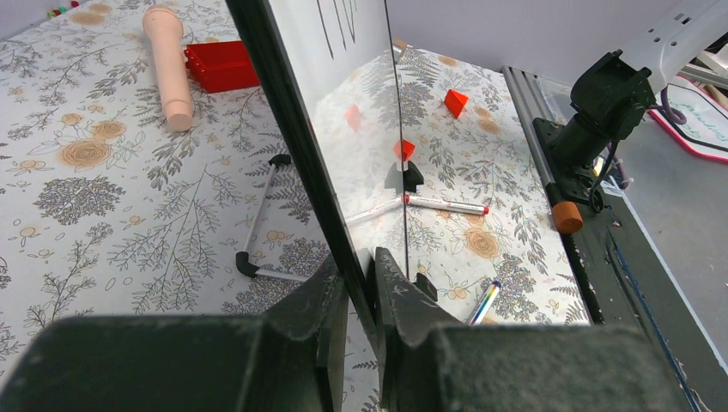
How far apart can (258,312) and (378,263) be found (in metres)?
0.200

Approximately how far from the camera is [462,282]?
1.187 feet

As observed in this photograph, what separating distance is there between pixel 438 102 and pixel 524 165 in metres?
0.171

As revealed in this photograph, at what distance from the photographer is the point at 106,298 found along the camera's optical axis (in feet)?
0.880

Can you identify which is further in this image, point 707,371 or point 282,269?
point 707,371

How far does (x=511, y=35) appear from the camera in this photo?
750 mm

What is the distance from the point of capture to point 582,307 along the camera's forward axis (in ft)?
1.242

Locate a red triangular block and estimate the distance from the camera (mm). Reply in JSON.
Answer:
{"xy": [455, 101], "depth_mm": 584}

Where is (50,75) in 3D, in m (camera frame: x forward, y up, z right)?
(0.414, 0.152, -0.358)

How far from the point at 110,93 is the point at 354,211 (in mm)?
440

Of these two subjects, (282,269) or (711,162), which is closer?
(282,269)

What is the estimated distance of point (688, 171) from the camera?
66.2 cm

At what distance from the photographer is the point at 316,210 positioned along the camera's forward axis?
92 mm

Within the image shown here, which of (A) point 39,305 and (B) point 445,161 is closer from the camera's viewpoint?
(A) point 39,305

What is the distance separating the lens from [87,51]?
46.2 centimetres

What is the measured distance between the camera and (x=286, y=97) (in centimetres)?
7.1

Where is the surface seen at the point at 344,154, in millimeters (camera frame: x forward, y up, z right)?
(110, 16, -6)

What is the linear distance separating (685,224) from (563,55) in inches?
16.62
